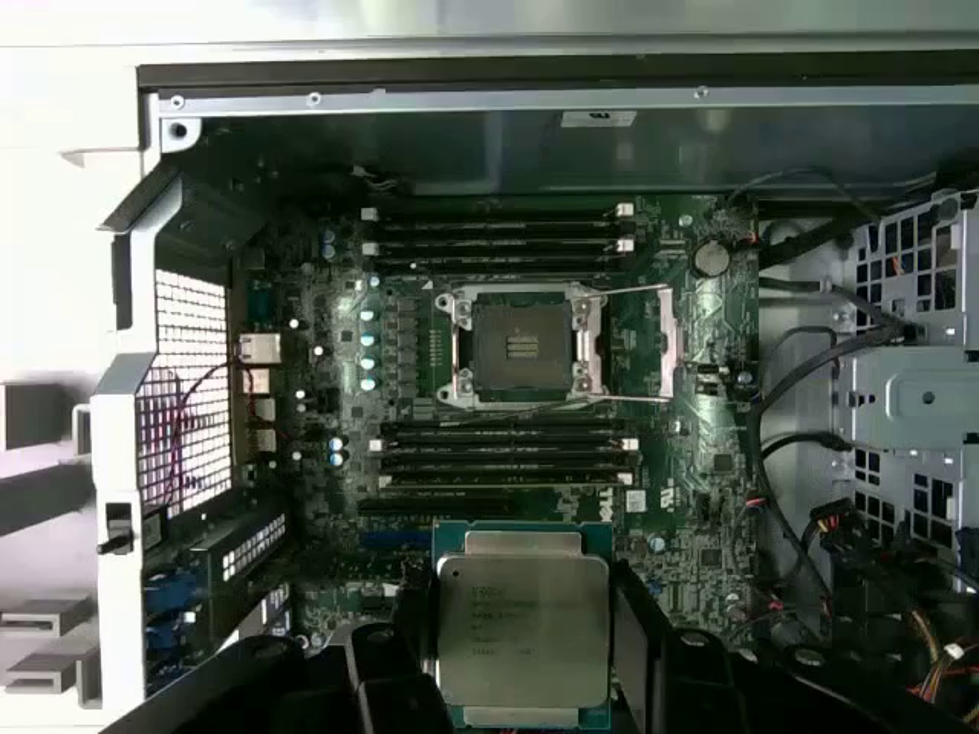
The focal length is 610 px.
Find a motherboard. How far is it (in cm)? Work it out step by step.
Pixel: (514, 358)
Endpoints: (246, 424), (743, 416)
Apparent size = sqrt((743 - 246)^2 + (424 - 416)^2) = 497 px
Actual size ≈ 29.3 cm
Distance from the camera = focal length * actual size / apparent size = 610 * 29.3 / 497 = 36.0 cm
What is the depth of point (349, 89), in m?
0.214
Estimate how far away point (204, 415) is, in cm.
29.6
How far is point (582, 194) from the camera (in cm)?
35.9
